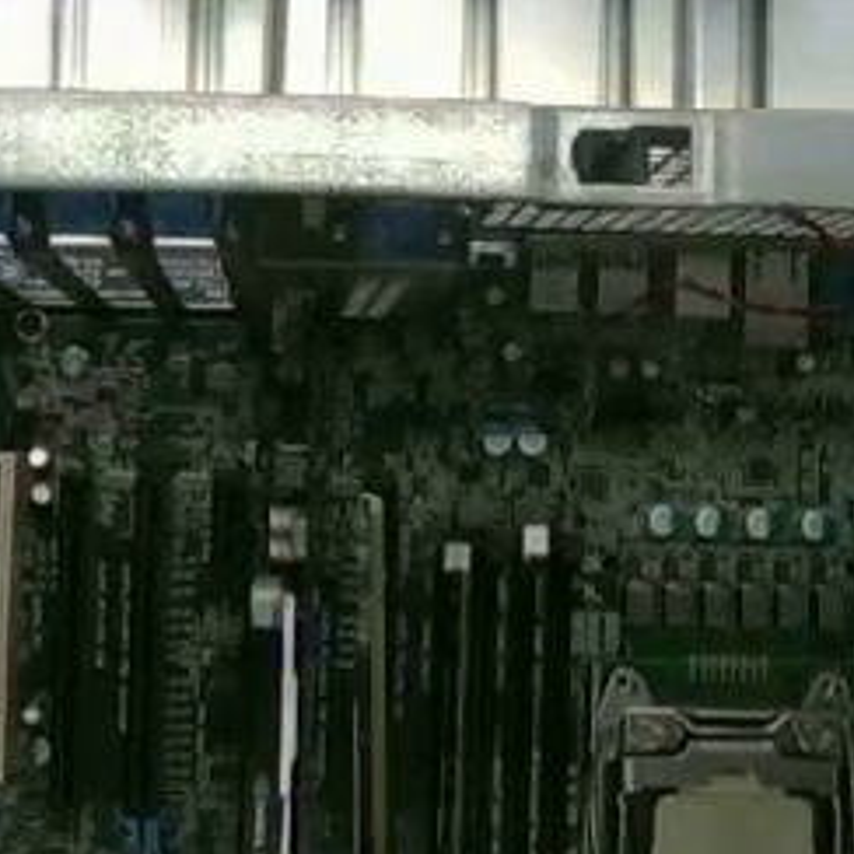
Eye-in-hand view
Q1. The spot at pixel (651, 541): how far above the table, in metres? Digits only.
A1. 0.018

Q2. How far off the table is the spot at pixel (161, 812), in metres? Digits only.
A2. 0.020

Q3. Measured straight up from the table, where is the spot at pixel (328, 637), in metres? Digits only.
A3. 0.018

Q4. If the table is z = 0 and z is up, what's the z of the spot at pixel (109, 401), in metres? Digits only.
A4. 0.018

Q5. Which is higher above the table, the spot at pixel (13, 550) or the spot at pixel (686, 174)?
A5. spot at pixel (686, 174)

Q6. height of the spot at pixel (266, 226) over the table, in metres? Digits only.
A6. 0.130

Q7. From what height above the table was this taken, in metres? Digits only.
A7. 0.395

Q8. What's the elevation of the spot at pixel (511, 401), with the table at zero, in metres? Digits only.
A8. 0.018

